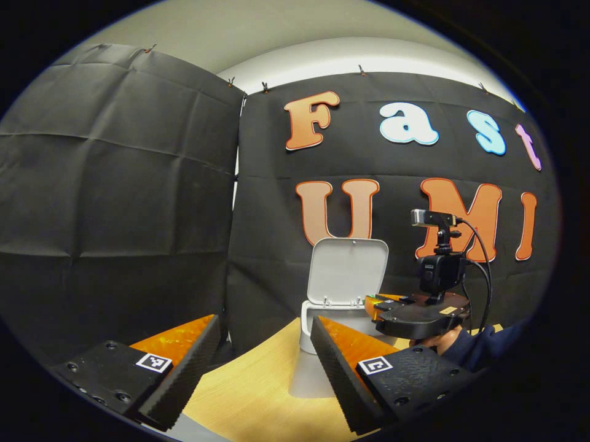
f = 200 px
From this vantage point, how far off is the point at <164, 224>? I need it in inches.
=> 25.4 inches from the camera.
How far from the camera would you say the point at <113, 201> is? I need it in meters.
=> Somewhere near 0.451 meters.
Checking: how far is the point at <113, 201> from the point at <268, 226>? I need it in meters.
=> Best guess: 0.674 meters.
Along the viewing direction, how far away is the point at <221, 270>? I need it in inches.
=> Close to 36.1 inches.
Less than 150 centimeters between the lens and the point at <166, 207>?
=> yes
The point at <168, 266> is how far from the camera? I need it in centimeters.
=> It's 65.7 centimeters away.
